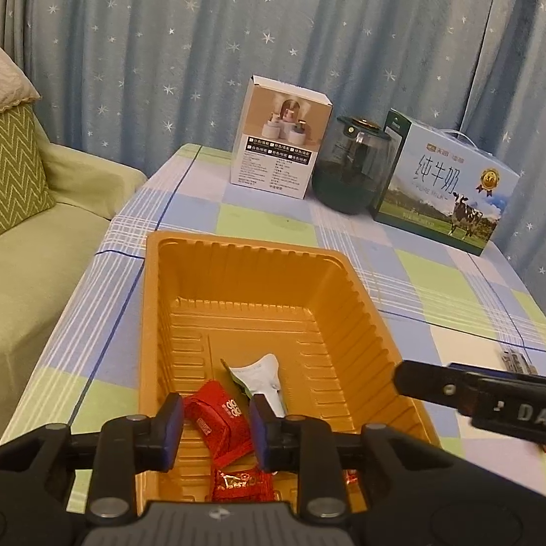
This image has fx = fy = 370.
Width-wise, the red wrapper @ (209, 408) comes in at 3.4 cm.
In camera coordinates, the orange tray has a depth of 39.2 cm.
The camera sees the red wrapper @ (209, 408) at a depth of 26.5 cm.
